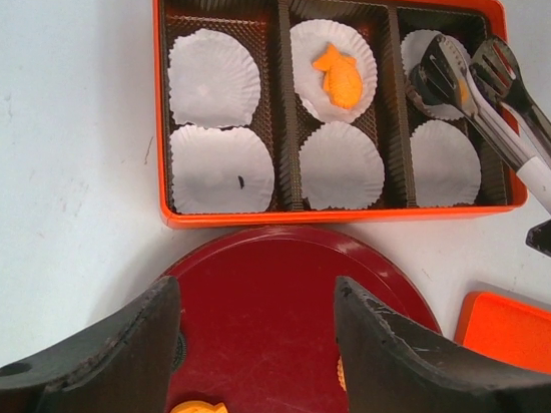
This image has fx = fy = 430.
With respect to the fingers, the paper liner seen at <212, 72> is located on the left.
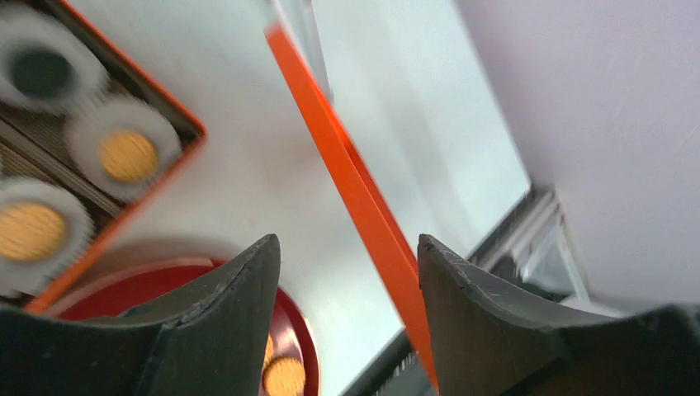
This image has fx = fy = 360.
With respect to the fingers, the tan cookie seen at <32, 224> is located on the left.
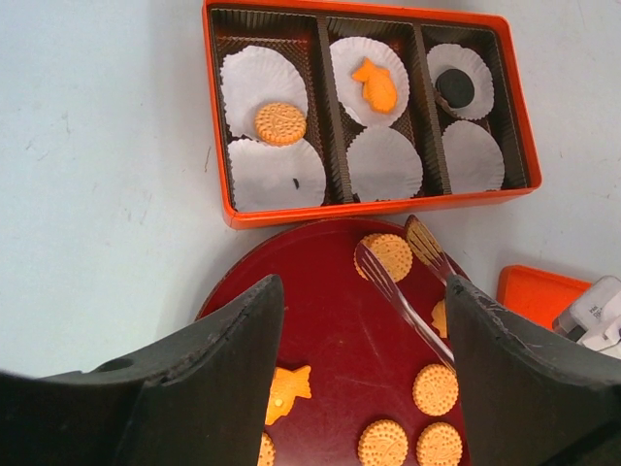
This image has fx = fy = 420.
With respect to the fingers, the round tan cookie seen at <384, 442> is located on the right.
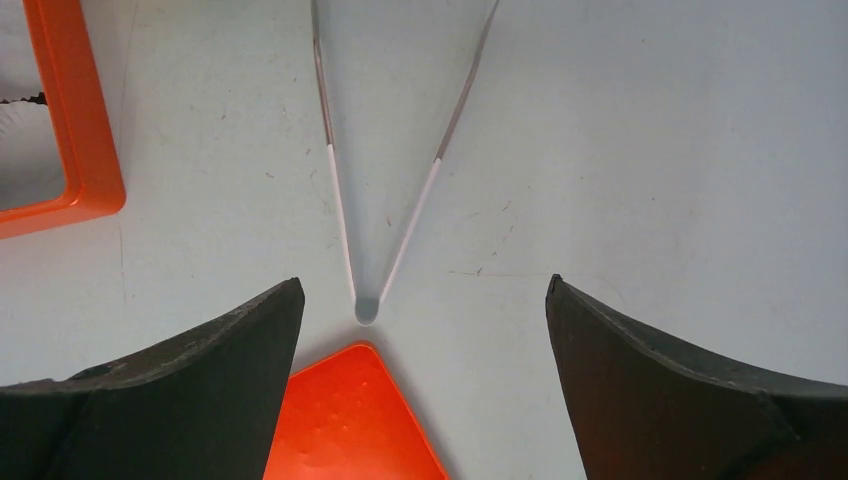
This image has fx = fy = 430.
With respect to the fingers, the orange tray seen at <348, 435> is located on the left.
